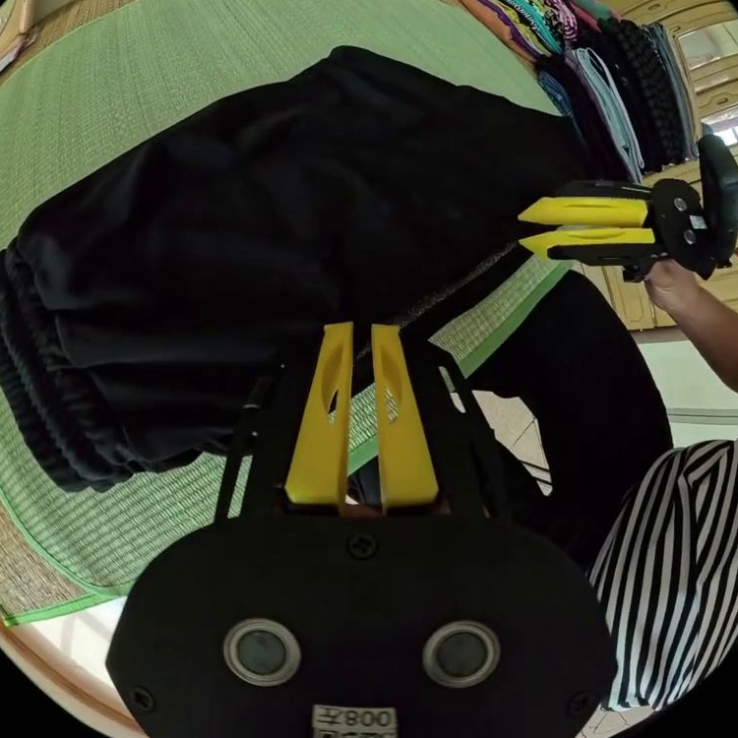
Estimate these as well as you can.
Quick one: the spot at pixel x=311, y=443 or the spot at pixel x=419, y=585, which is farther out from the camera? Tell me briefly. It's the spot at pixel x=311, y=443.
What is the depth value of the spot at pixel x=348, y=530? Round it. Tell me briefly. 5cm, roughly.
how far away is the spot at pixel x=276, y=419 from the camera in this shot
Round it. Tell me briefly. It's 8cm away.
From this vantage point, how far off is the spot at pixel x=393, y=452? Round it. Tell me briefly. About 8cm.
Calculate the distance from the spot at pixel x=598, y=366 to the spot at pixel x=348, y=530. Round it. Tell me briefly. Roughly 38cm in a straight line.
